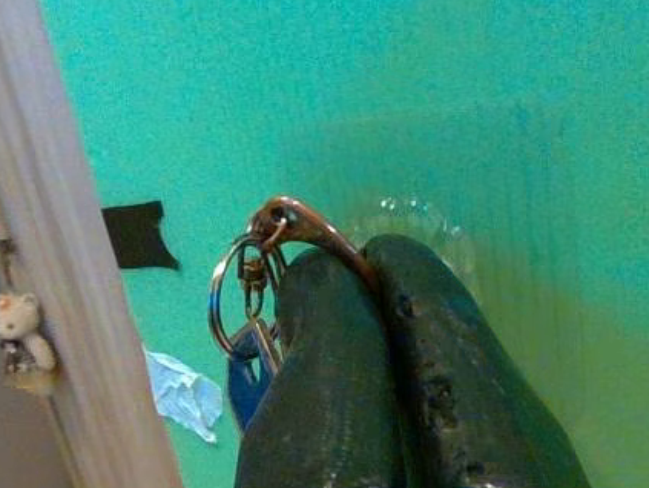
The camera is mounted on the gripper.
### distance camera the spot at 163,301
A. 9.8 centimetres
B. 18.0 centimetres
B. 18.0 centimetres

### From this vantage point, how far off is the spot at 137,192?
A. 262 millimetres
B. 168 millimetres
B. 168 millimetres

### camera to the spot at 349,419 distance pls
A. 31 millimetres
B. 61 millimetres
B. 61 millimetres

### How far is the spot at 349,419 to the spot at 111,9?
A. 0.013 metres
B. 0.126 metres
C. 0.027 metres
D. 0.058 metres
B. 0.126 metres

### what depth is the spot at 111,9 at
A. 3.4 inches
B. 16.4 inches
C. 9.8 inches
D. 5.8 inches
D. 5.8 inches

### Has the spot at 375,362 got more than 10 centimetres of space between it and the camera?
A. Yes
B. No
B. No

